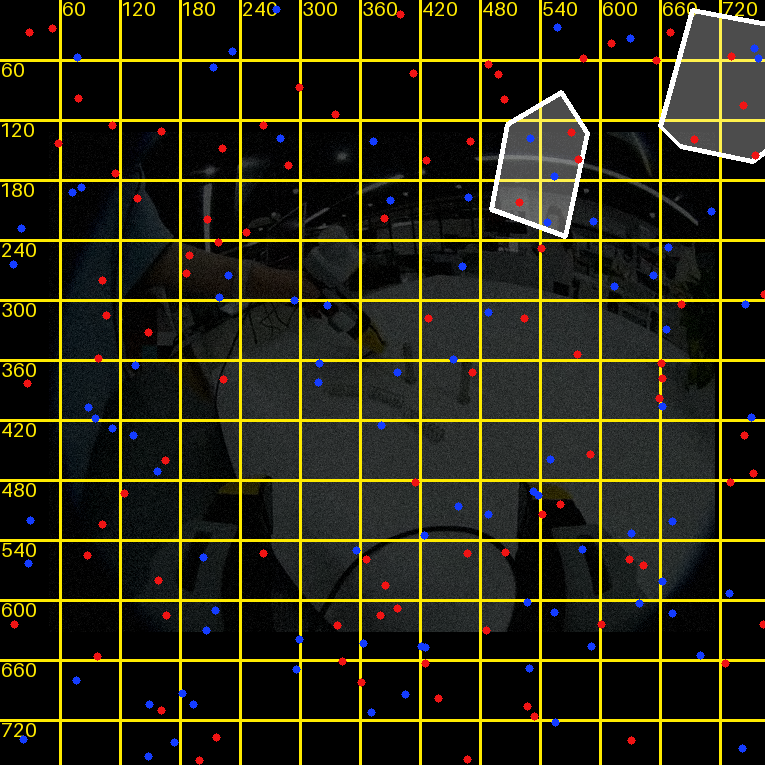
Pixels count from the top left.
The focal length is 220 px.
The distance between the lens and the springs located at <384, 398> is 28.3 centimetres.
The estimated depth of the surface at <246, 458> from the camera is 22.5 centimetres.
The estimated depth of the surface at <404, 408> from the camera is 27.2 centimetres.
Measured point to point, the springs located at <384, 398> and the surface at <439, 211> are 615.6 centimetres apart.
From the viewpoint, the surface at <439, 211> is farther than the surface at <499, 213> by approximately 218.7 centimetres.
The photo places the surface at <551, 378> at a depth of 27.9 centimetres.
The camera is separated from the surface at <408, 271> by 495.7 centimetres.
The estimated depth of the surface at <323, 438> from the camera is 24.5 centimetres.
